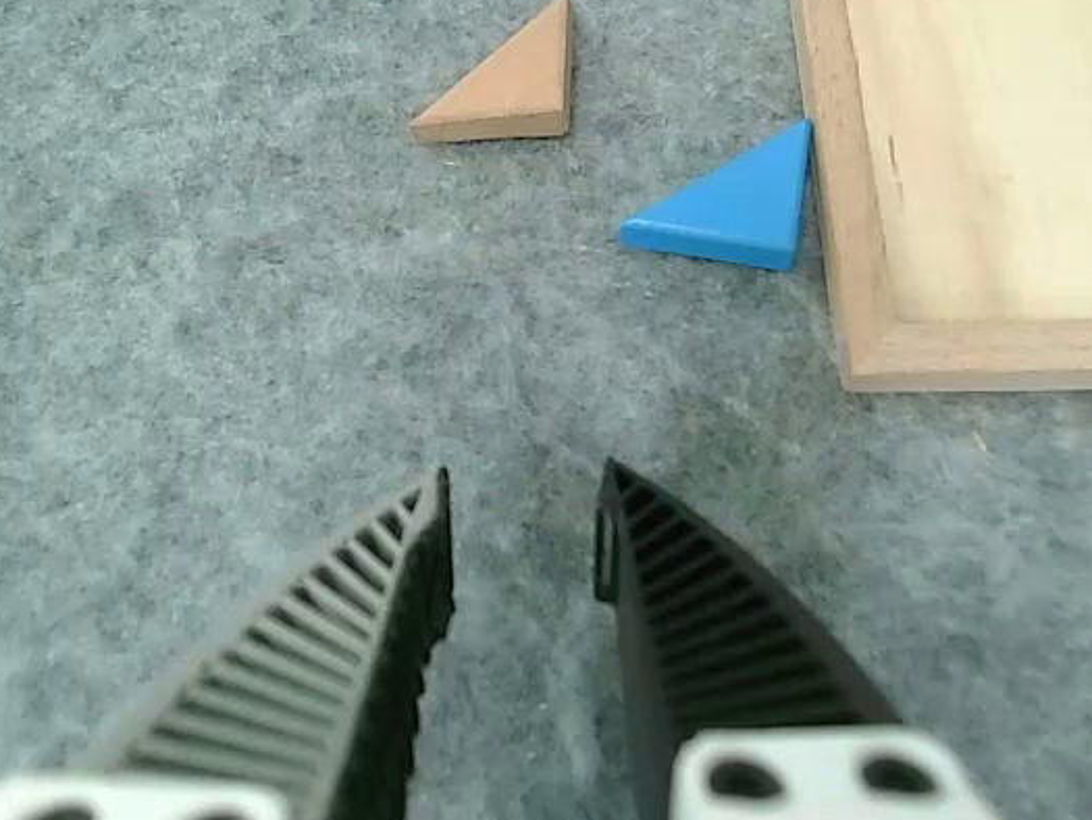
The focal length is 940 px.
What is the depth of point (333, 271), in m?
0.199
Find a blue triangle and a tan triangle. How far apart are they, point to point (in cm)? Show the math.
Blue triangle: at (739, 209), depth ≈ 18.7 cm
Tan triangle: at (514, 90), depth ≈ 20.4 cm
Gap in the image plane ≈ 5.3 cm
Depth gap = 20.4 − 18.7 = 1.7 cm
Total distance = √(gap in the image plane² + depth gap²) = √(5.3² + 1.7²) = 5.6 cm
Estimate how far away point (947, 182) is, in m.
0.193
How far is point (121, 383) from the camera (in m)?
0.192
